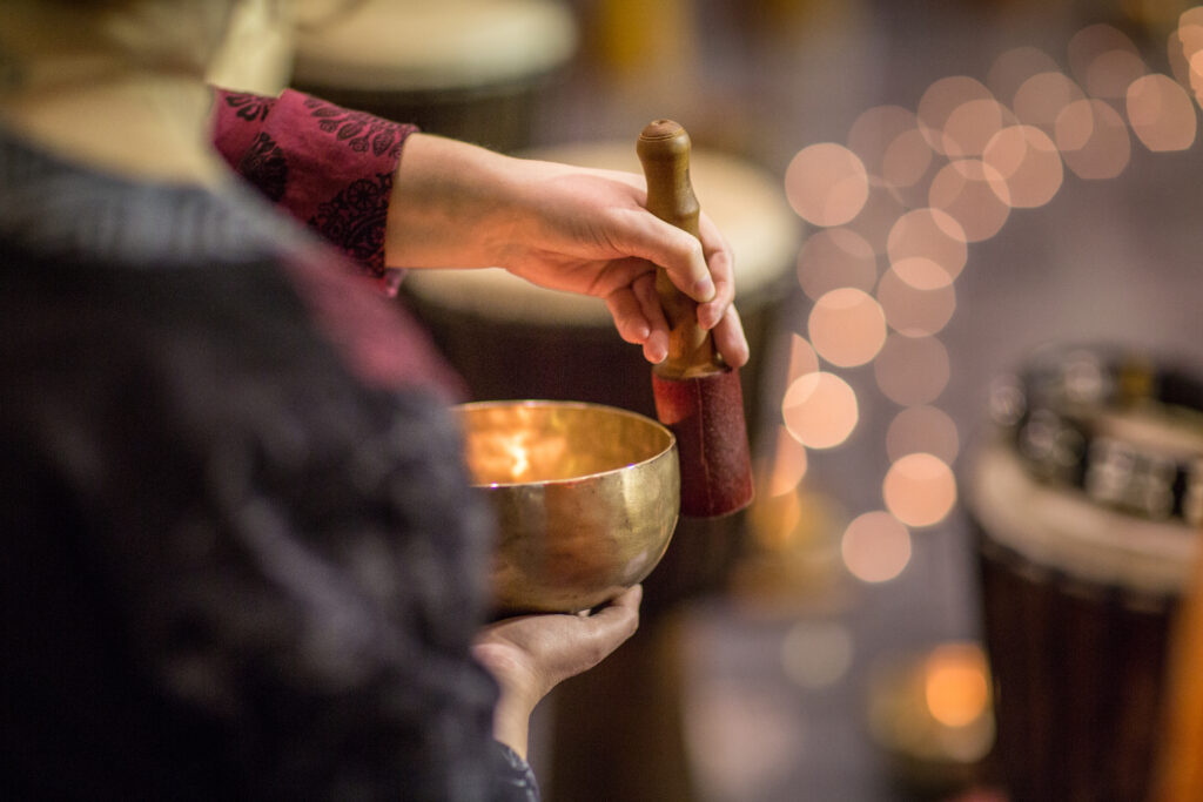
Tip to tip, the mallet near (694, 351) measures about 19.0 centimetres.
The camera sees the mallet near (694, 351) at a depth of 95.1 centimetres.
